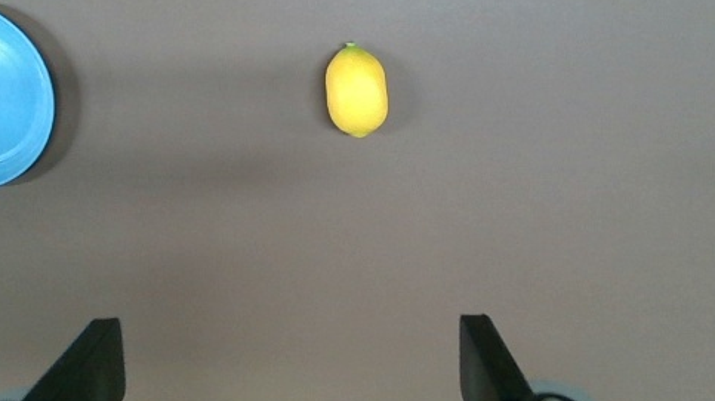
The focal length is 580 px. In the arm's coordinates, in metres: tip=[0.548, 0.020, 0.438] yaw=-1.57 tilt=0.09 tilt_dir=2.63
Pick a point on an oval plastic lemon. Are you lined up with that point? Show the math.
Oval plastic lemon: at (354, 80)
Going straight down, the gripper lands at: (332, 101)
Gap right in the image ≈ 0.021 m
Gap up in the image ≈ 0.021 m
Image right, in the arm's axes = (cos(yaw), sin(yaw)) = (cos(-1.57), sin(-1.57)) = (0.001, -1.000)
Image up, in the arm's axes = (-sin(yaw), cos(yaw)) = (1.000, 0.001)
Move = gap right × image right + gap up × image up = 0.021 × (0.001, -1.000) + 0.021 × (1.000, 0.001) = (0.021, -0.021) m
Goal = tip + move = (0.548, 0.020) + (0.021, -0.021) = (0.569, -0.001) m
Distance to move = √(0.021² + (-0.021)²) = 0.030 m
Lined up (within 0.02 m)? 0.030 ≥ 0.02, so no
